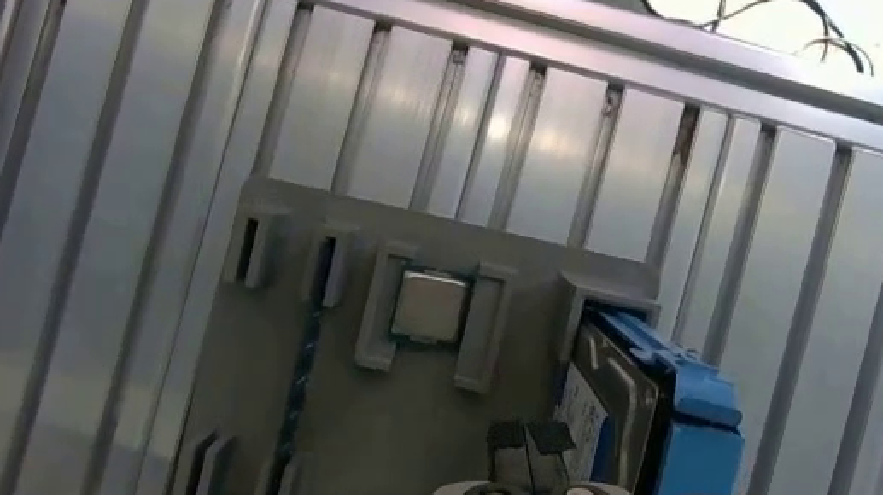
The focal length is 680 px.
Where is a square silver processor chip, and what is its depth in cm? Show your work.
Location: (429, 297)
Opposite edges: (422, 341), (437, 272)
Span in pixels = √((437 - 422)² + (341 - 272)²) = 71 px
True span ≈ 3.3 cm
Distance from the camera = focal length × true span / span in pixels = 680 × 3.3 / 71 = 31.6 cm
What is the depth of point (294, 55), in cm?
33.9
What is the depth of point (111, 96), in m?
0.335
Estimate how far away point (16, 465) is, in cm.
33.1
